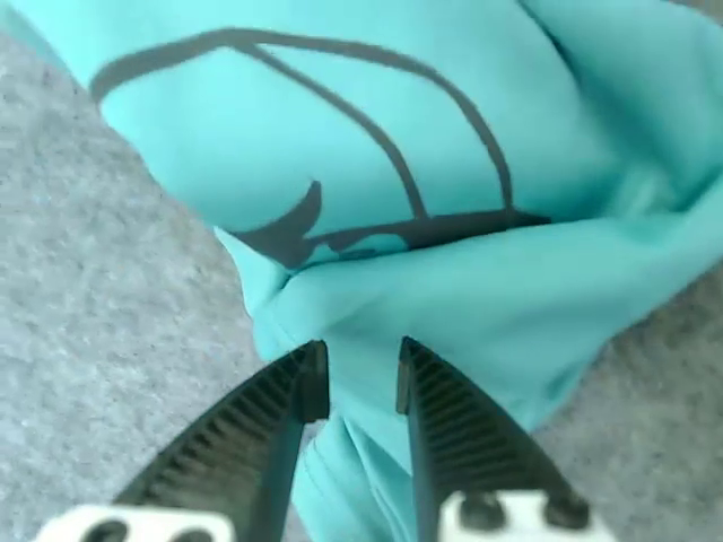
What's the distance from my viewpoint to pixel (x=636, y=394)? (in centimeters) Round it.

Looks like 17 cm.

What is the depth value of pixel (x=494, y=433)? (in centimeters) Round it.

I'd say 10 cm.

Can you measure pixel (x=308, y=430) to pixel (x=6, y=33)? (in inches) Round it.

7 in

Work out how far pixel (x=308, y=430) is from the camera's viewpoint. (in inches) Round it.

I'd say 7 in.

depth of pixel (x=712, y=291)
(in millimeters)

Roughly 161 mm.

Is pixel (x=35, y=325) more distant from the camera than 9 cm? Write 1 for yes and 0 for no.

1

